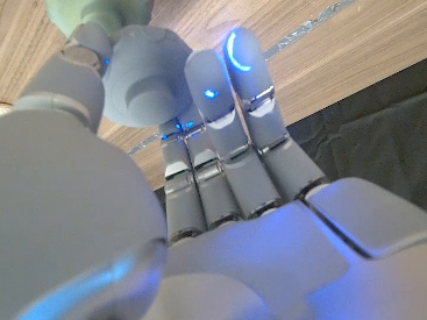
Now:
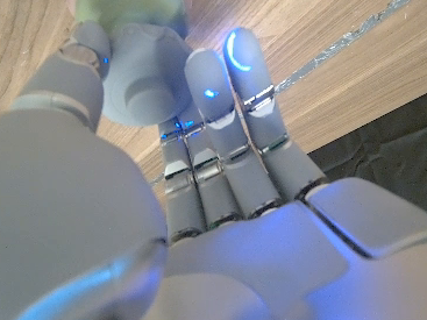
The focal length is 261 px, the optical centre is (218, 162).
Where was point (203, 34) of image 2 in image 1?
[170, 14]
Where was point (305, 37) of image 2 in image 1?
[268, 23]
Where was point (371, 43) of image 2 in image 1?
[329, 31]
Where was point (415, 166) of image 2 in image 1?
[368, 146]
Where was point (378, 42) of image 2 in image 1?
[336, 31]
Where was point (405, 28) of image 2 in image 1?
[359, 19]
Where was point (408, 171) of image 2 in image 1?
[362, 150]
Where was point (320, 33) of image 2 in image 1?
[282, 19]
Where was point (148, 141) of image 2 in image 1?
hidden
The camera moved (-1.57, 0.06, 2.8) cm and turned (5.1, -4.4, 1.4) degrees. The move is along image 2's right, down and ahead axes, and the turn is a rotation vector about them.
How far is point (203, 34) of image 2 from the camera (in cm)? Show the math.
In image 1: (170, 14)
Lens distortion: small, but non-square pixels can throw off triangulation
Estimated depth ≈ 25.2 cm
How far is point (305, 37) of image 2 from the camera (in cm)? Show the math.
In image 1: (268, 23)
Lens distortion: small, but non-square pixels can throw off triangulation
Estimated depth ≈ 28.3 cm
